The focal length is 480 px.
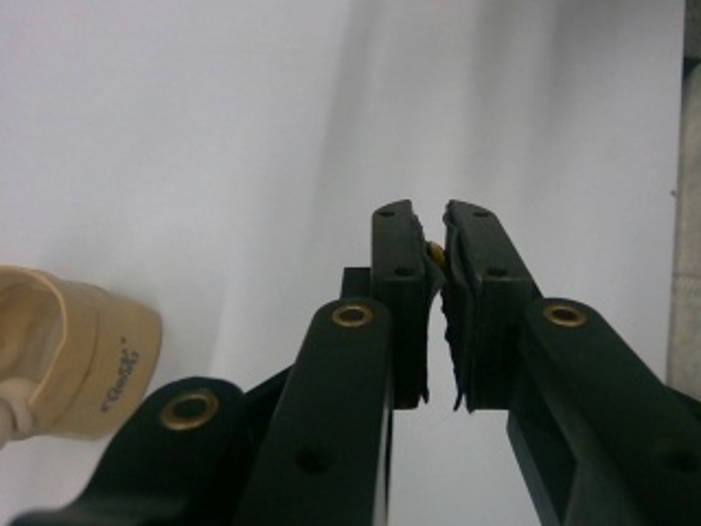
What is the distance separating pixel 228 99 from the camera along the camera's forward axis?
0.319 meters

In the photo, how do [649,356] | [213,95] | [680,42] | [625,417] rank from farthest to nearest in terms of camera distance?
[213,95], [680,42], [649,356], [625,417]

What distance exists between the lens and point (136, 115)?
331 millimetres

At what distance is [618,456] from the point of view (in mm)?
48

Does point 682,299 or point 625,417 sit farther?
point 682,299

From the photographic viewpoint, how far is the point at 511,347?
80mm

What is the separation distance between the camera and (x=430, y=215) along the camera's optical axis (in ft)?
0.902

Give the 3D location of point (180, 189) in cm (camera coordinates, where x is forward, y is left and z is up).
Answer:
(31.3, 10.7, 4.7)

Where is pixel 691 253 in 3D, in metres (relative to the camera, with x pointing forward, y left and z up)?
(0.249, -0.191, 0.006)

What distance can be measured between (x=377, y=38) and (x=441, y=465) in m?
0.260

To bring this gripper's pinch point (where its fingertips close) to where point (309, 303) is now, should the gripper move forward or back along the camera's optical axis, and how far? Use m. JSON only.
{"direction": "forward", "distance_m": 0.171}

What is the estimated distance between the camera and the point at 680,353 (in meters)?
0.240

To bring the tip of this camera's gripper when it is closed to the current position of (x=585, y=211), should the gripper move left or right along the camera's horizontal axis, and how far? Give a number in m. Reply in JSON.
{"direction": "right", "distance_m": 0.112}

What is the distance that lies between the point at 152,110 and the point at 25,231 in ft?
0.373

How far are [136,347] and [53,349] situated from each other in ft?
0.183

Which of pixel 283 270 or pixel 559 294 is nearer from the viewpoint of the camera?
pixel 559 294

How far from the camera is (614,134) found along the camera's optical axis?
10.24 inches

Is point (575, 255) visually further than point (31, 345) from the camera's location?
No

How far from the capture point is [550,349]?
6.6 cm

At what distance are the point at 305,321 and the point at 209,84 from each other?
172 millimetres

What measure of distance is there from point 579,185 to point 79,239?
0.310 meters

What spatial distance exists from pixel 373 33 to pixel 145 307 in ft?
0.721

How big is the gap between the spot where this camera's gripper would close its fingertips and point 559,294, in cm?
17.0

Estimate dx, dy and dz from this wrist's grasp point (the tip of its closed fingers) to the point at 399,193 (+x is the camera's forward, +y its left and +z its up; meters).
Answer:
(0.172, -0.009, 0.043)

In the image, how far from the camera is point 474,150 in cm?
27.7

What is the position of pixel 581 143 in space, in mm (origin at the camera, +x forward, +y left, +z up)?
(264, -134, 69)

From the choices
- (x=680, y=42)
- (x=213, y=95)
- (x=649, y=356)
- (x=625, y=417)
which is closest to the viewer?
(x=625, y=417)
